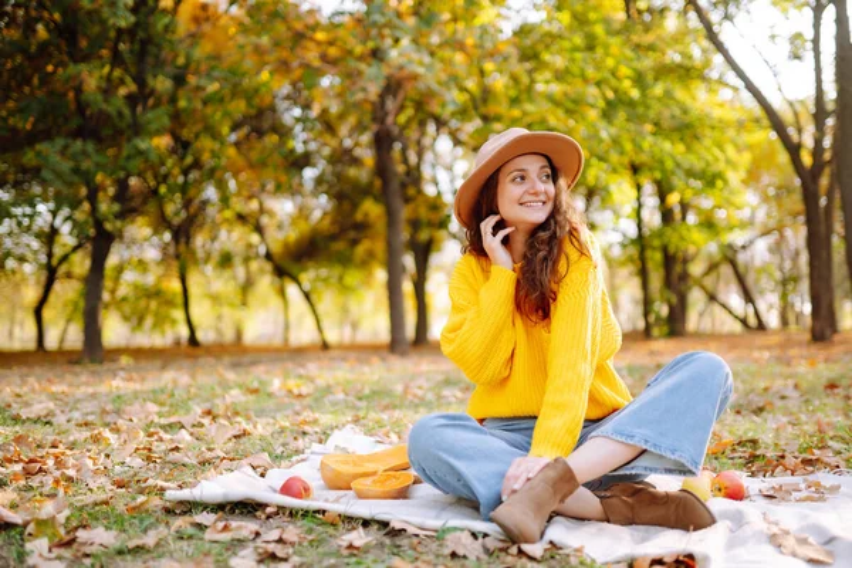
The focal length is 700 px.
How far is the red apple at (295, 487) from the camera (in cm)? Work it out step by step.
Opposite edges: (279, 489), (311, 489)
Actual span ≈ 15.2 cm
Apparent span = 311 - 279 = 32 px
Depth = focal length * actual span / apparent span = 700 * 15.2 / 32 = 332.5 cm
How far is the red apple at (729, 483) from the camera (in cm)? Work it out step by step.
Opposite edges: (712, 489), (746, 489)
Actual span ≈ 16.3 cm
Apparent span = 746 - 712 = 34 px
Depth = focal length * actual span / apparent span = 700 * 16.3 / 34 = 335.6 cm
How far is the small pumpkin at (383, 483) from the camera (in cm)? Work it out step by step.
Opposite edges: (351, 484), (414, 484)
Actual span ≈ 29.9 cm
Apparent span = 414 - 351 = 63 px
Depth = focal length * actual span / apparent span = 700 * 29.9 / 63 = 332.2 cm
